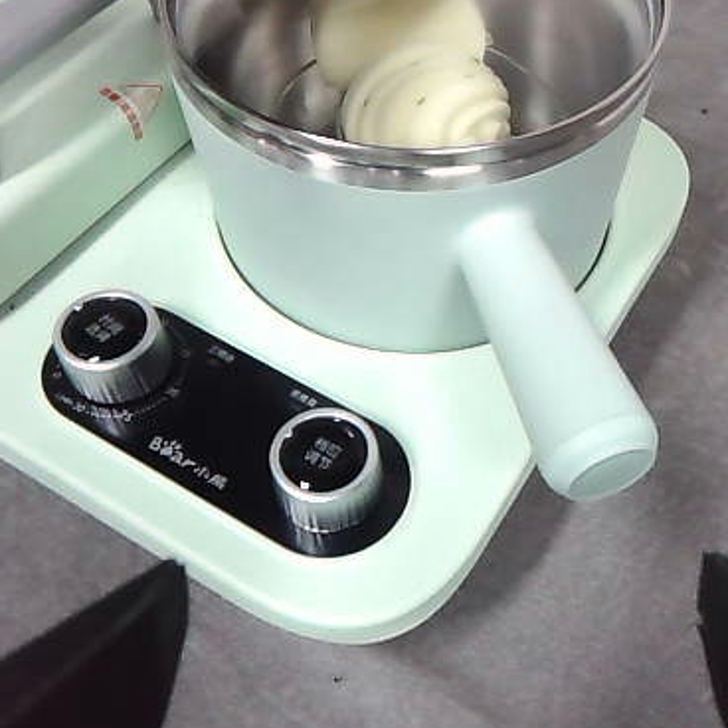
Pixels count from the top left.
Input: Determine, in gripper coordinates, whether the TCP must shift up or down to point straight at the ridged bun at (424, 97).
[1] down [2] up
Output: [2]
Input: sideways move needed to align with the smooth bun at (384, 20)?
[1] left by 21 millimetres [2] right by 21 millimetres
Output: [1]
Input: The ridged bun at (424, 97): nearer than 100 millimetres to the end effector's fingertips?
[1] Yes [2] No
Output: [2]
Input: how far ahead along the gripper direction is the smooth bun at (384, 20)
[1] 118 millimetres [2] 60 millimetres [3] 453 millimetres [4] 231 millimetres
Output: [4]
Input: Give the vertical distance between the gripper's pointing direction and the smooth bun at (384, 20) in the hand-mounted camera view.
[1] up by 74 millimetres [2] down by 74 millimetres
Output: [1]
